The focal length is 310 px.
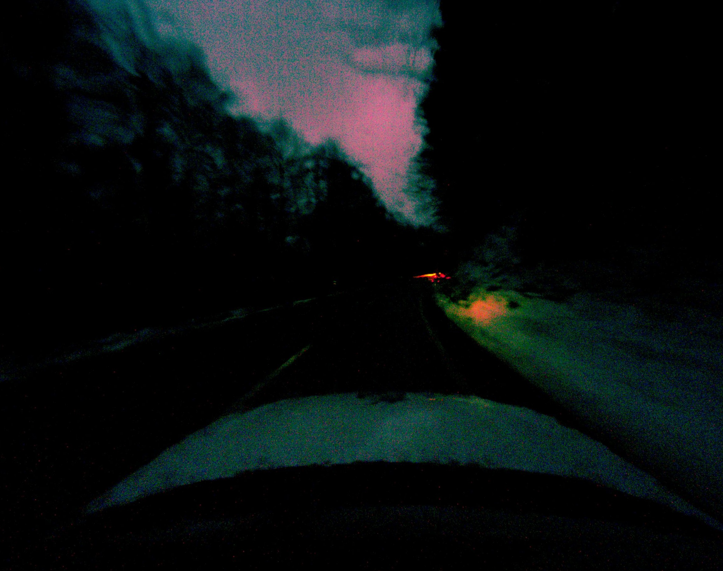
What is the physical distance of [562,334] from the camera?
6101 millimetres

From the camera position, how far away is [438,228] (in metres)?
31.5

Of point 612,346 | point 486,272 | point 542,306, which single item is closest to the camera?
point 612,346

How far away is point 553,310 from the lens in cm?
809

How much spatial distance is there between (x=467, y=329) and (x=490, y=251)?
5.70 meters

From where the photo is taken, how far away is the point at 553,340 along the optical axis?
591 cm

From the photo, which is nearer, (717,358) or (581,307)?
(717,358)

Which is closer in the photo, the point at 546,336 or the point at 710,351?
the point at 710,351

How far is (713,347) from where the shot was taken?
12.7 ft

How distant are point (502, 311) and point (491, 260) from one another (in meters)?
2.95

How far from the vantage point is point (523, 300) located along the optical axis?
370 inches

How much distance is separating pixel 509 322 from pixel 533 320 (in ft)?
2.00

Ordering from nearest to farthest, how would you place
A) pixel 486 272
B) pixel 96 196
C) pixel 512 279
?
pixel 512 279, pixel 486 272, pixel 96 196

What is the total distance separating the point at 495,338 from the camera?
6.67 meters

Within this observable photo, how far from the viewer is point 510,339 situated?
21.8ft

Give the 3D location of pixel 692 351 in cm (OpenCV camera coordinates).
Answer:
(446, 87, 395)

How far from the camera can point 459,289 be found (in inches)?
506

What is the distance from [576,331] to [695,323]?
5.62 ft

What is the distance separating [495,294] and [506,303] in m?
0.55

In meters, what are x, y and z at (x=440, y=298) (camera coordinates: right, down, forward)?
(4.31, 0.68, 16.38)

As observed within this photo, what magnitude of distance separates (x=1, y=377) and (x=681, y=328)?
36.1ft

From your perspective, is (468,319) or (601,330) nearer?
(601,330)

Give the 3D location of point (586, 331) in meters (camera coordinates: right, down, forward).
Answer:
(4.49, 0.89, 5.94)
